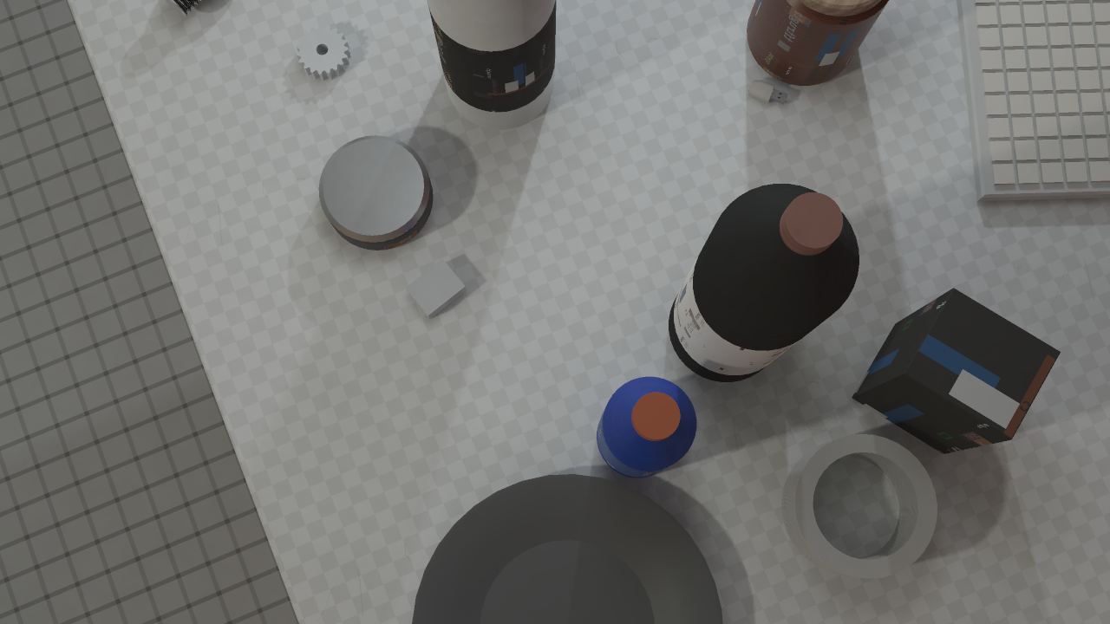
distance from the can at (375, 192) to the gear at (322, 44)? Just about 141mm.
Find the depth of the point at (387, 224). About 893mm from the camera.
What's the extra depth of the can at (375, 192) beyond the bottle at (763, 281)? Around 243mm, I think.
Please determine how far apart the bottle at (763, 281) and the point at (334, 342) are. Somewhere around 387mm.
